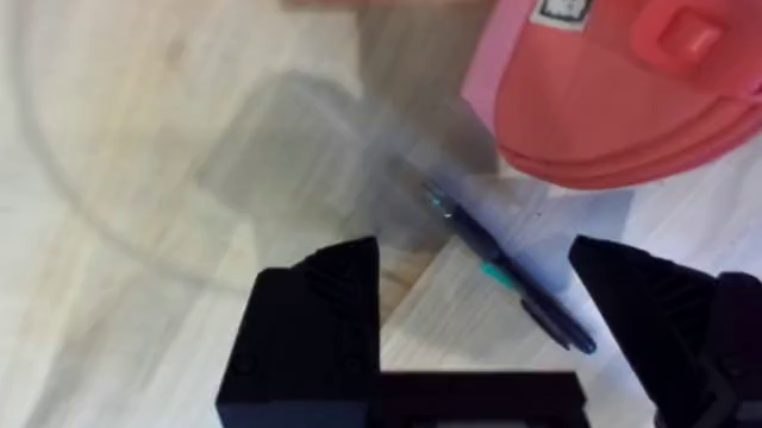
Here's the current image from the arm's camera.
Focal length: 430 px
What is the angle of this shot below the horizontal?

66 degrees

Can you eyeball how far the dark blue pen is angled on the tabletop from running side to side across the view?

46 degrees

